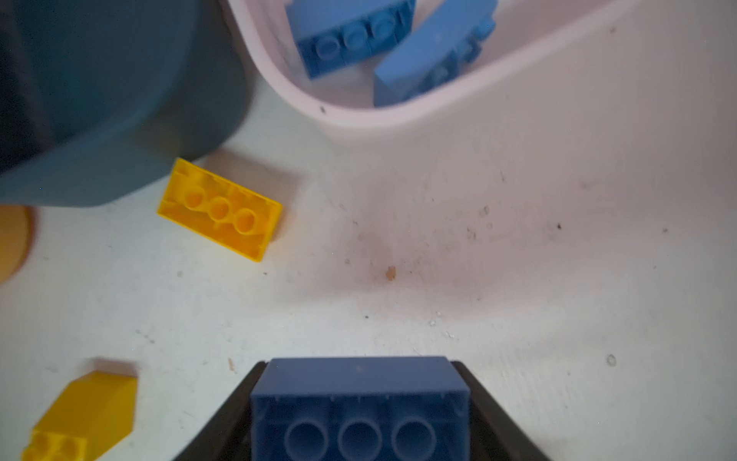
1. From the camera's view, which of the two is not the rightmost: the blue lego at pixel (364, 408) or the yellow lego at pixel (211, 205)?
the yellow lego
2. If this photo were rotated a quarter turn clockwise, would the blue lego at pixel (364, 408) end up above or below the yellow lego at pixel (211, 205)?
below
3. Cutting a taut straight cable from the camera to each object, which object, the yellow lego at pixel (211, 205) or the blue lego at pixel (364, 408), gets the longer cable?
the yellow lego
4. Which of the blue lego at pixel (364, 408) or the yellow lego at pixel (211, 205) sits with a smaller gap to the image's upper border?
the yellow lego
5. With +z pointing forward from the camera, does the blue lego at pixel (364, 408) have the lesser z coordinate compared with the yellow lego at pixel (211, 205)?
yes
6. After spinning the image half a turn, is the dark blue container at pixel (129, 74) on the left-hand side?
no
